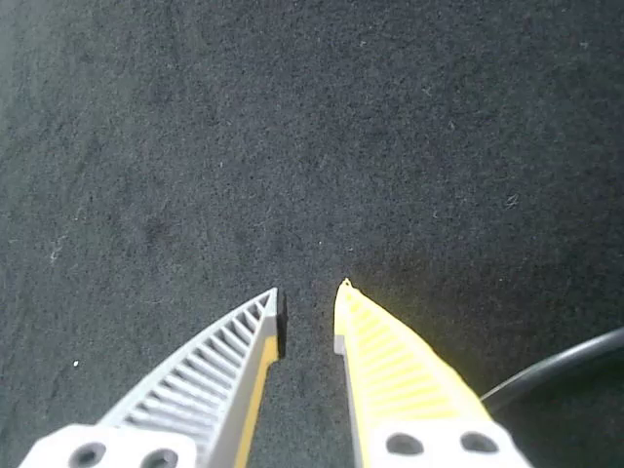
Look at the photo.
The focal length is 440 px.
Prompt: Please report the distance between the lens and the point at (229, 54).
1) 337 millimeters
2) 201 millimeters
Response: 2

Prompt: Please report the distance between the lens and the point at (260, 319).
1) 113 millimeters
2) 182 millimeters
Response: 1

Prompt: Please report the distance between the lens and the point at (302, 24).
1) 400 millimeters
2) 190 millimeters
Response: 2

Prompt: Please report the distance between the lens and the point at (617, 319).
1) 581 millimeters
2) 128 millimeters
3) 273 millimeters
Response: 2

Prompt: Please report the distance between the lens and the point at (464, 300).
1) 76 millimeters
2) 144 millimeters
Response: 2

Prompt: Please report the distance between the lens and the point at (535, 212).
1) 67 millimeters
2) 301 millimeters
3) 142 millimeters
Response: 3

